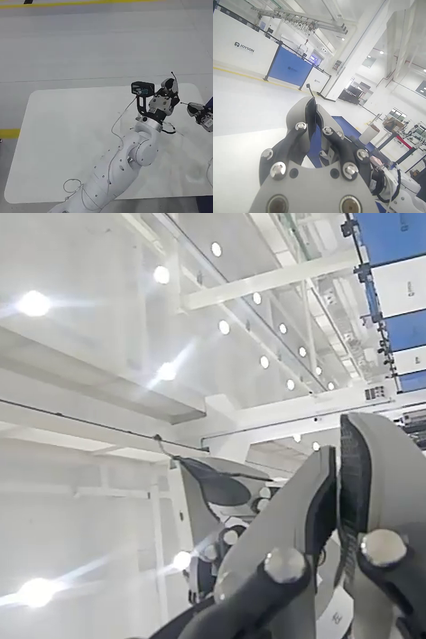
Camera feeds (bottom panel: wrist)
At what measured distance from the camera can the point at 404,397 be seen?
623.9 centimetres

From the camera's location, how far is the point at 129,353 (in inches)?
221.33

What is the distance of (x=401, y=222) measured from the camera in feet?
13.501

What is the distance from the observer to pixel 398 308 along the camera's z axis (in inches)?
214.14

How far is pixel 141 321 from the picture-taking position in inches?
224.21

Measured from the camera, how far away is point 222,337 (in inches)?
267.29

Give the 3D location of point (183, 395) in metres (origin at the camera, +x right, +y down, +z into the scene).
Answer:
(-0.300, -0.381, 6.054)

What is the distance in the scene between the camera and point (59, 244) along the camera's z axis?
5.105 meters

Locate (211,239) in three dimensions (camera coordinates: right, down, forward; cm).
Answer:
(5.0, -257.6, 628.0)

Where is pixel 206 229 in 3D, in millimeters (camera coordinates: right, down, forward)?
(-26, -2679, 6217)

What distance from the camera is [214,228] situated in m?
6.343

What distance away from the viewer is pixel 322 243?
6751 millimetres
